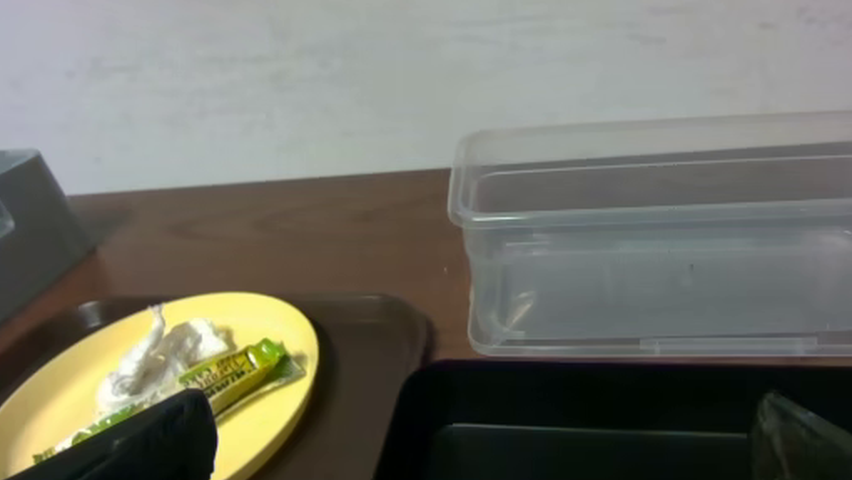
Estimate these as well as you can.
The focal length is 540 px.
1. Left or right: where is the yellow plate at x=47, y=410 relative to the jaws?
Hmm, left.
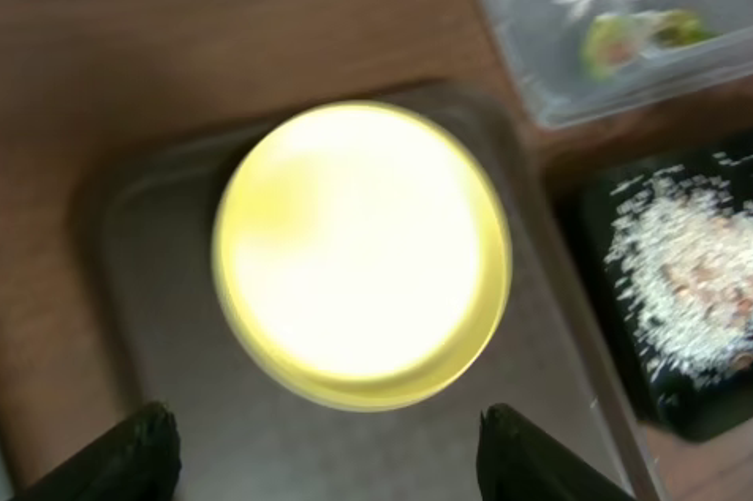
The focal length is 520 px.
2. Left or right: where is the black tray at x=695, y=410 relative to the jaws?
Hmm, right.
